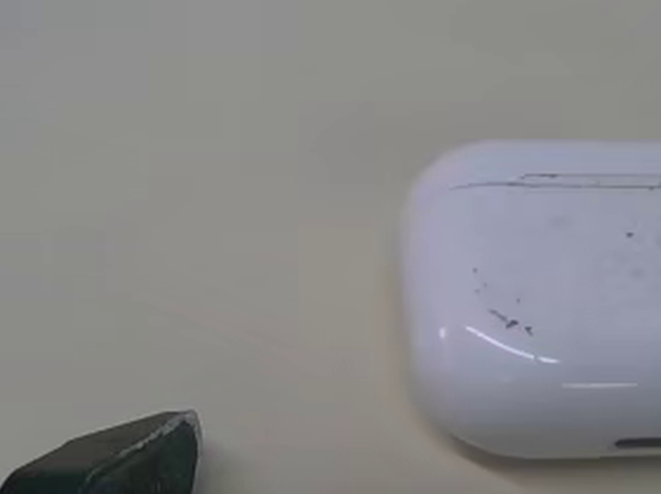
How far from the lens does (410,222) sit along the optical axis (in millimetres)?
112

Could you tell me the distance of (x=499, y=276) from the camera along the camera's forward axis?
0.333 ft

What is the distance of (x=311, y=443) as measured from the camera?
0.110 metres

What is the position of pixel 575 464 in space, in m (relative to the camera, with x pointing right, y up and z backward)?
(0.029, -0.026, -0.106)

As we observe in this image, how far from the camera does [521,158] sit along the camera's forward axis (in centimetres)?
11.4

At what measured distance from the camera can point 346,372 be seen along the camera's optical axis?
11.6 centimetres

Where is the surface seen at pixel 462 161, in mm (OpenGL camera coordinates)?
(16, 10, -114)

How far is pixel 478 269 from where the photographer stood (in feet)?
0.336

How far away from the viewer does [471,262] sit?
0.103 metres

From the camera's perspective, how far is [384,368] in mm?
117

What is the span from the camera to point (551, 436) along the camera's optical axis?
0.098 m

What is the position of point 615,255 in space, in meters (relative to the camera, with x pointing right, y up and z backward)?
(0.033, -0.001, -0.103)
